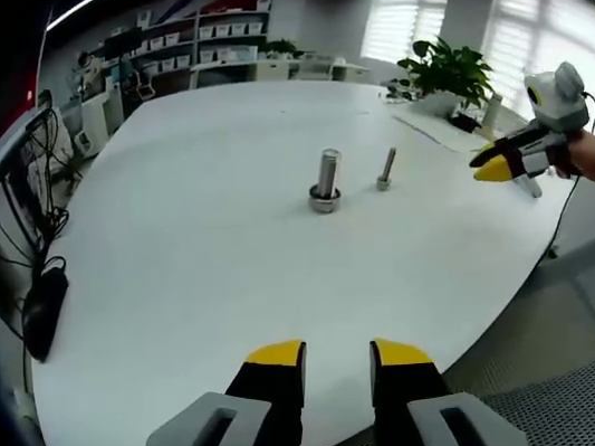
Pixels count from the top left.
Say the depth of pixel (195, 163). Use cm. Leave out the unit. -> 34.7
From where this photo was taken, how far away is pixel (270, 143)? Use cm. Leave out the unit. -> 40.3
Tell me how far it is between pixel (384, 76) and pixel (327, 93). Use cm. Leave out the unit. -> 312.2
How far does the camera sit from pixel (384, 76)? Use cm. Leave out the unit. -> 304.1
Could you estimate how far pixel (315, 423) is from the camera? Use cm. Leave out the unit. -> 11.2
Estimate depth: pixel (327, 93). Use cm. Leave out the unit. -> 81.2
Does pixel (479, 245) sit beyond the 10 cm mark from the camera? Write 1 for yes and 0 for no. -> 1
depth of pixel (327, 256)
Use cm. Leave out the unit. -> 21.9
